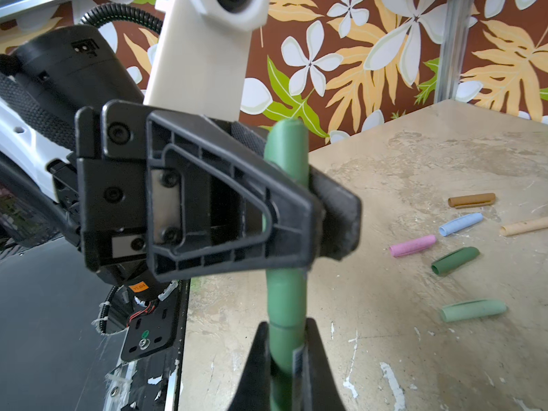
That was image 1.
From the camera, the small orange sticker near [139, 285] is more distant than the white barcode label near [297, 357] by 0.26 m.
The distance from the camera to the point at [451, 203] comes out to 0.34 m.
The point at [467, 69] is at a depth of 0.57 m.
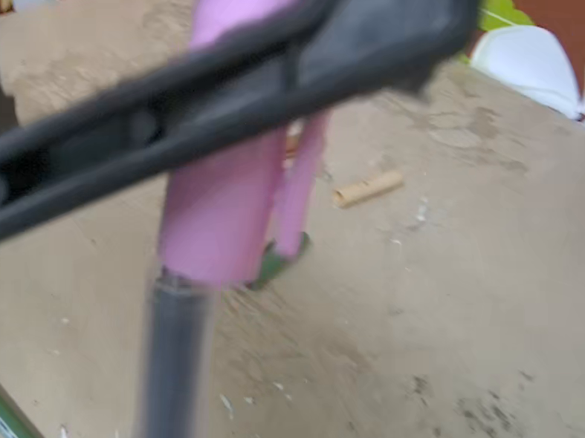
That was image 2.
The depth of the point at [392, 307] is 0.35 m.
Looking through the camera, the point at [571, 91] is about 0.59 m away.
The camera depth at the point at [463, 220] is 0.42 m.
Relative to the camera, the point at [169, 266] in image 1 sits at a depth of 0.10 m.
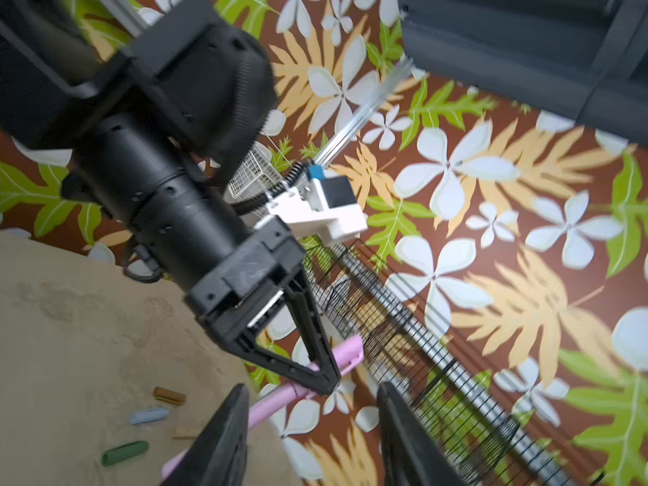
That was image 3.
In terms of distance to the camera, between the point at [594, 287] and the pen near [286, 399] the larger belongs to the point at [594, 287].
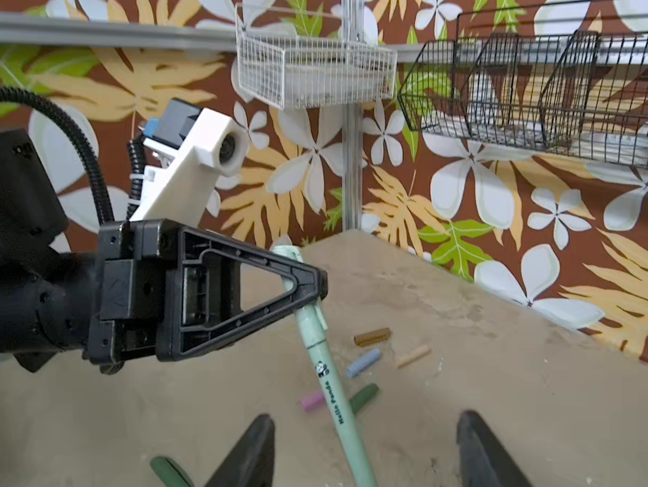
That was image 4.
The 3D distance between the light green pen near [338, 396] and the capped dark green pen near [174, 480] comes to 0.28 m.
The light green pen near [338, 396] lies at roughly 0.20 m from the camera.
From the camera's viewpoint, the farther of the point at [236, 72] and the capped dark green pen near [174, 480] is the point at [236, 72].
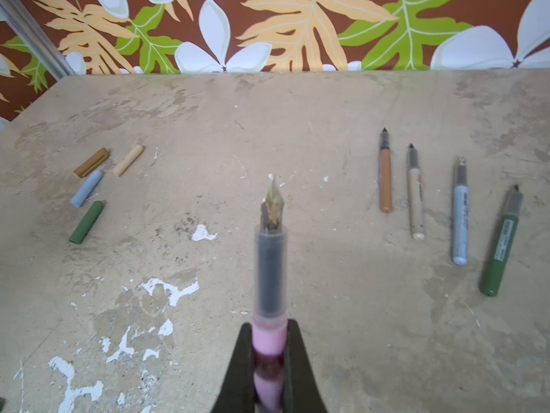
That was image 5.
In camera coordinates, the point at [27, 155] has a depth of 0.41 m.
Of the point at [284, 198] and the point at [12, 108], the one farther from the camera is the point at [12, 108].
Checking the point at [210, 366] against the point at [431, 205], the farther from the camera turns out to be the point at [431, 205].
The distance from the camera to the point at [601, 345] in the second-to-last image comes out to 0.51 m.
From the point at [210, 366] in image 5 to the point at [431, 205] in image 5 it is 0.26 m.
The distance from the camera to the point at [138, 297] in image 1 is 0.35 m.
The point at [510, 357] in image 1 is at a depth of 0.21 m.
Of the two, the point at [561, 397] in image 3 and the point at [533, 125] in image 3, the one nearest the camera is the point at [561, 397] in image 3.
